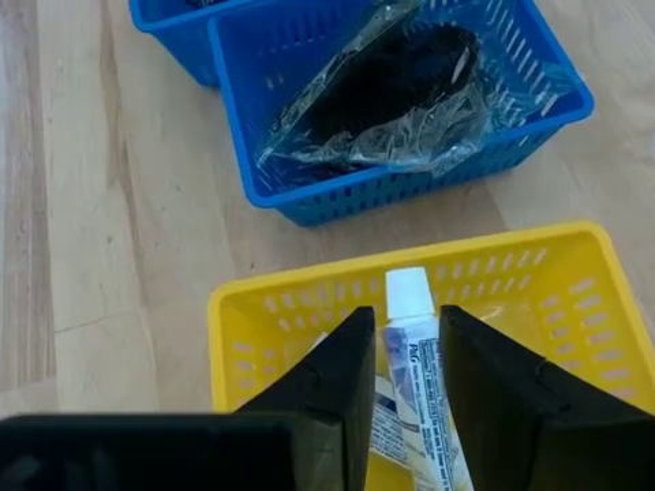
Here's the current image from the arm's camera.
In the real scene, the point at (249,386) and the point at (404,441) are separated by 0.060 meters, point to point.
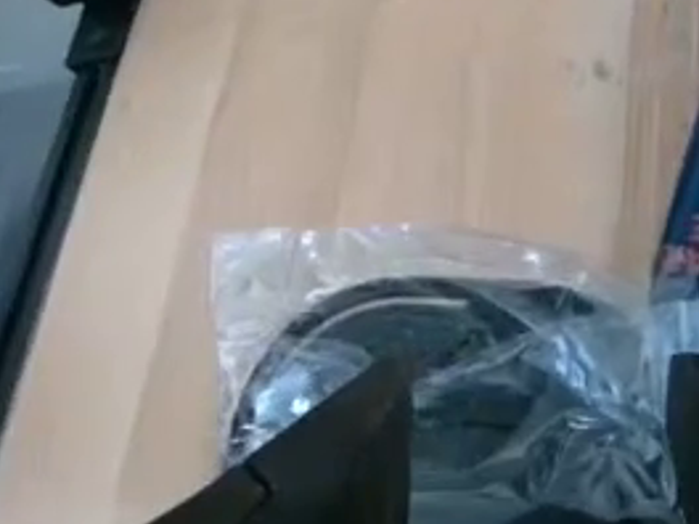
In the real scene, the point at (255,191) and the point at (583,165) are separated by 0.085 meters, point to point.
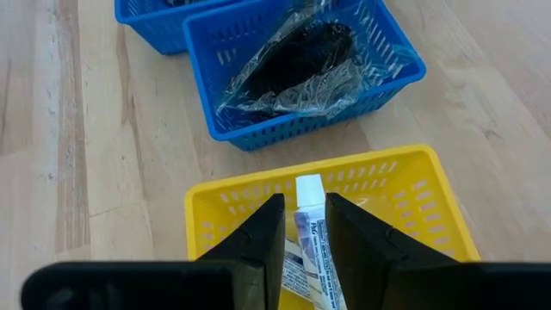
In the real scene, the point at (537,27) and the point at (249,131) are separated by 0.303 meters, point to point.
